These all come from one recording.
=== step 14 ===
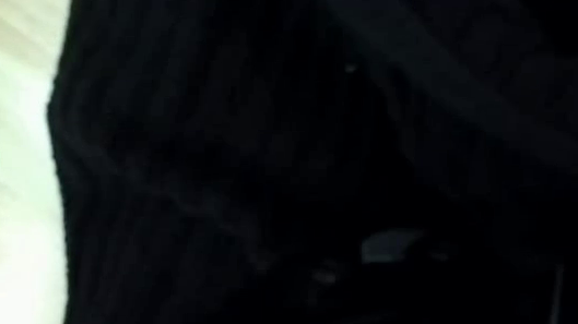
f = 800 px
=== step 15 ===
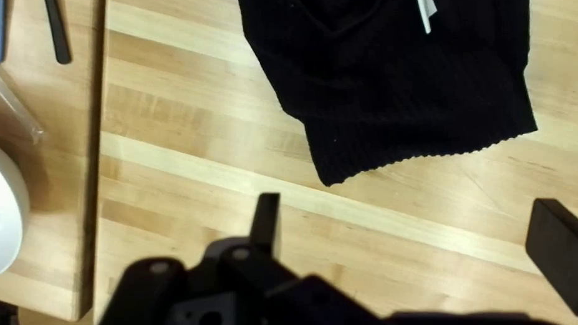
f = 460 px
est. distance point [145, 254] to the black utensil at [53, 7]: 0.273 m.
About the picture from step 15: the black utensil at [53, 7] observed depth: 0.447 m.
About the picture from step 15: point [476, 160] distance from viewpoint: 0.419 m.
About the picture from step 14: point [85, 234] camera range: 0.173 m.
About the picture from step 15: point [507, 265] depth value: 0.449 m.
